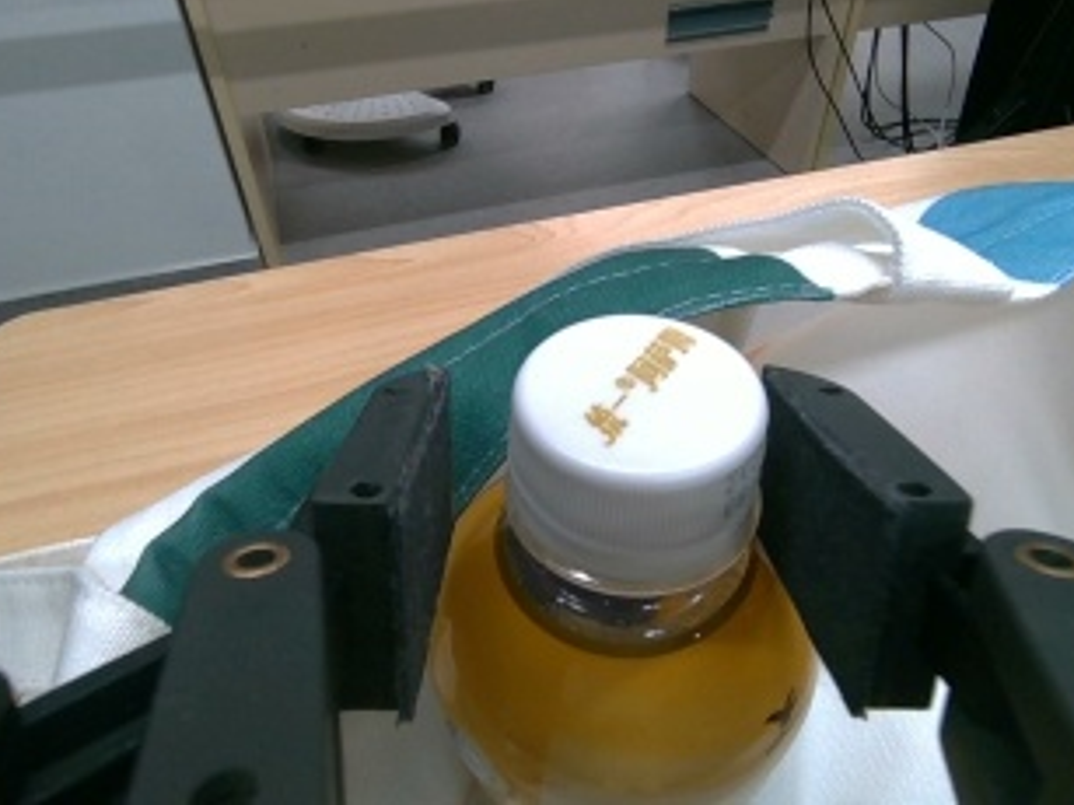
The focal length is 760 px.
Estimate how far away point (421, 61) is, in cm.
129.8
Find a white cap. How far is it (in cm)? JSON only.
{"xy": [641, 400], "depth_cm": 7.4}
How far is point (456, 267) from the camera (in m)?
0.41
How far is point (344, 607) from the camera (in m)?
0.07
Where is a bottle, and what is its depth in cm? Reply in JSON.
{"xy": [624, 652], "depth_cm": 8.1}
